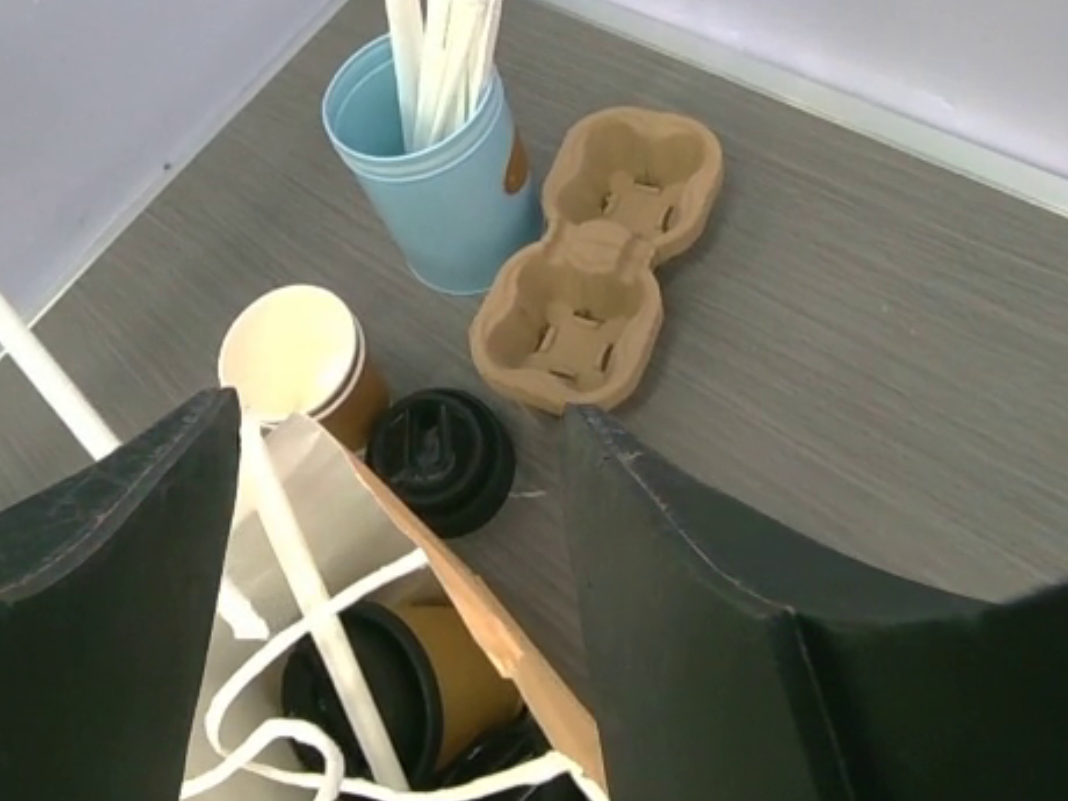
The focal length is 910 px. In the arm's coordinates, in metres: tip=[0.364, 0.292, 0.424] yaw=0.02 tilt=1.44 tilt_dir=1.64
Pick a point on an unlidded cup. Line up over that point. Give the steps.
Unlidded cup: at (458, 205)
Where the gripper would land: (638, 741)
Offset right in the image ≈ -0.065 m
Offset up in the image ≈ 0.296 m
Image right, in the arm's axes = (cos(yaw), sin(yaw)) = (cos(0.02), sin(0.02)) = (1.000, 0.020)
Image up, in the arm's axes = (-sin(yaw), cos(yaw)) = (-0.020, 1.000)
Move = offset right × image right + offset up × image up = -0.065 × (1.000, 0.020) + 0.296 × (-0.020, 1.000) = (-0.071, 0.295) m
Target = tip + move = (0.364, 0.292) + (-0.071, 0.295) = (0.293, 0.587) m
Distance to move = √((-0.071)² + 0.295²) = 0.303 m
Already lined up (within 0.02 m)? 0.303 ≥ 0.02, so no
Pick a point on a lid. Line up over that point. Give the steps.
Lid: at (442, 453)
Where the gripper would land: (638, 741)
Offset right in the image ≈ -0.093 m
Offset up in the image ≈ 0.156 m
Image right, in the arm's axes = (cos(yaw), sin(yaw)) = (cos(0.02), sin(0.02)) = (1.000, 0.020)
Image up, in the arm's axes = (-sin(yaw), cos(yaw)) = (-0.020, 1.000)
Move = offset right × image right + offset up × image up = -0.093 × (1.000, 0.020) + 0.156 × (-0.020, 1.000) = (-0.096, 0.154) m
Target = tip + move = (0.364, 0.292) + (-0.096, 0.154) = (0.268, 0.446) m
Distance to move = √((-0.096)² + 0.154²) = 0.181 m
Already lined up (within 0.02 m)? 0.181 ≥ 0.02, so no
